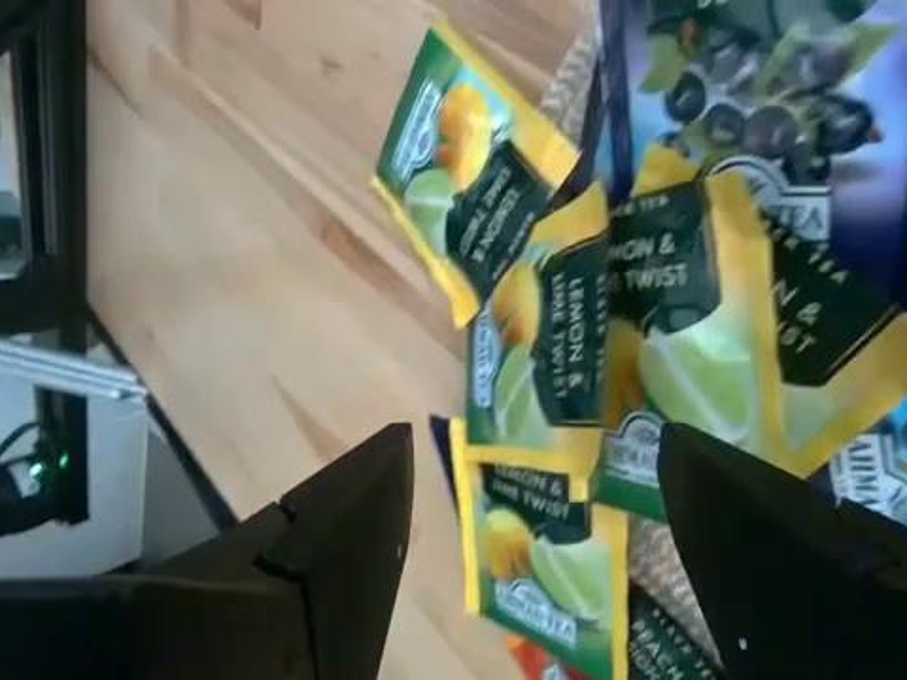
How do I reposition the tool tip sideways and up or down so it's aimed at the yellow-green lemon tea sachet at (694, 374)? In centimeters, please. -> 3.2 centimetres to the right and 0.4 centimetres up should do it.
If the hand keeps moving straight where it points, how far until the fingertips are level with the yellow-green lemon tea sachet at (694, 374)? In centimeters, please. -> Approx. 2.2 centimetres.
